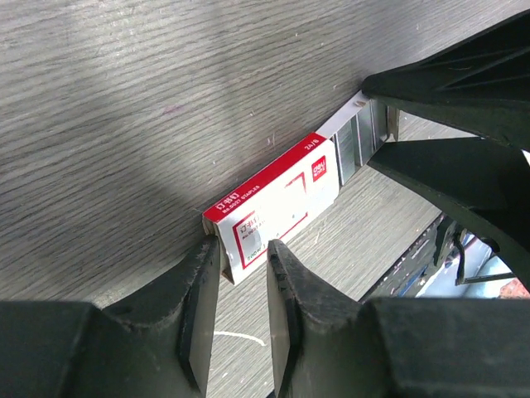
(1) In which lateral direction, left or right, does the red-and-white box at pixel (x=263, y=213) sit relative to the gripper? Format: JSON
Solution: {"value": "right"}
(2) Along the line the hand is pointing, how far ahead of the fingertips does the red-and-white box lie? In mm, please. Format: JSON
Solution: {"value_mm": 8}
